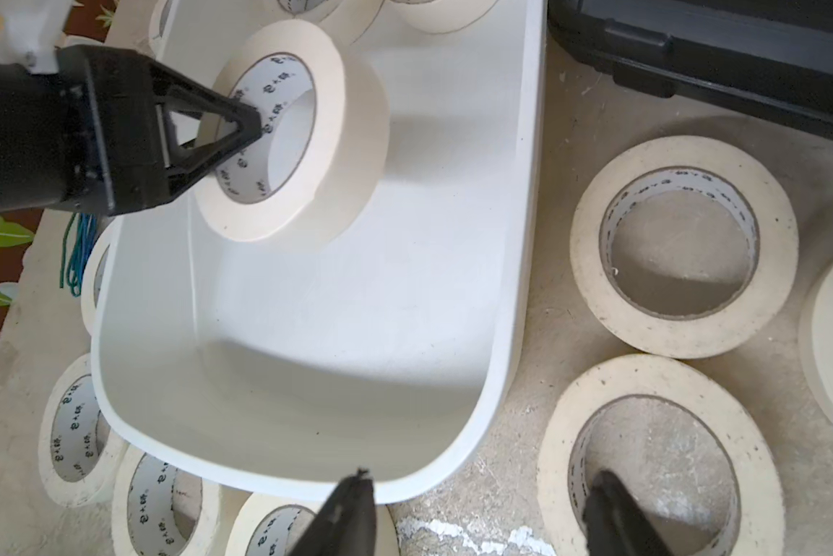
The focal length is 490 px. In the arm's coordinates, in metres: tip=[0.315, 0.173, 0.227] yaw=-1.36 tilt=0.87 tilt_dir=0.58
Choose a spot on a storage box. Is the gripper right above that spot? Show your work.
Storage box: pixel (308, 361)
Where the gripper would land: (621, 436)
Error right in the image ≈ -0.230 m
Error up in the image ≈ 0.044 m
Image right, in the arm's axes = (cos(yaw), sin(yaw)) = (cos(-1.36), sin(-1.36)) = (0.209, -0.978)
Image up, in the arm's axes = (-sin(yaw), cos(yaw)) = (0.978, 0.209)
Move = error right · image right + error up · image up = -0.230 · (0.209, -0.978) + 0.044 · (0.978, 0.209) = (-0.005, 0.234) m
New position = tip + move = (0.315, 0.173) + (-0.005, 0.234) = (0.310, 0.407) m
Length of the move = √((-0.005)² + 0.234²) = 0.234 m
Lined up (within 0.02 m)? 0.234 ≥ 0.02, so no
